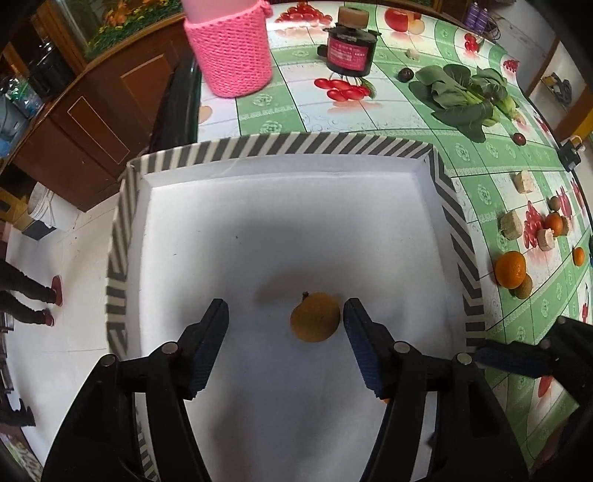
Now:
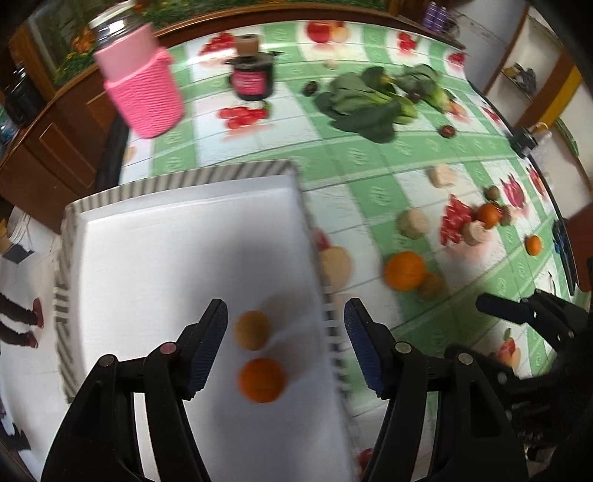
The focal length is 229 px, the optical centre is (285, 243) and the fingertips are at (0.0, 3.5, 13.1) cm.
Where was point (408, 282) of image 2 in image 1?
[518, 280]
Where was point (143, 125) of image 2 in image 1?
[229, 80]
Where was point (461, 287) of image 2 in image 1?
[536, 289]
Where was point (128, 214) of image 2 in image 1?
[213, 181]
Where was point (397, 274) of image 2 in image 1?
[509, 272]
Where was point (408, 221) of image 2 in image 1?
[511, 222]
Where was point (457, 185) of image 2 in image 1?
[532, 193]
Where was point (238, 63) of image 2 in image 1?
[340, 33]
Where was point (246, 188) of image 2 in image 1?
[371, 166]
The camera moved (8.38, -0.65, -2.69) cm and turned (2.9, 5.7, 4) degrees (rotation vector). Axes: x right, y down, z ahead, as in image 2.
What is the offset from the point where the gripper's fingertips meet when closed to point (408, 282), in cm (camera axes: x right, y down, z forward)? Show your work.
Match in image 1: (518, 280)
Lens distortion: too large to triangulate
Estimated depth ≈ 15.4 cm
Right of the camera ≈ 9.4 cm
Down from the camera ≈ 3.0 cm
Offset = (right, down, depth) - fingertips = (9.4, 3.0, 15.4) - (0.0, 3.5, 13.1) = (9.4, -0.5, 2.3) cm
Is that point where the fingertips would close? no
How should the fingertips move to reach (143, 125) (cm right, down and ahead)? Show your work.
Match in image 1: (229, 80)
Lens distortion: too large to triangulate
Estimated depth ≈ 20.9 cm
Right of the camera ≈ -17.1 cm
Down from the camera ≈ -14.2 cm
Offset = (right, down, depth) - fingertips = (-17.1, -14.2, 20.9) - (0.0, 3.5, 13.1) = (-17.1, -17.7, 7.8) cm
Is that point where the fingertips would close? no
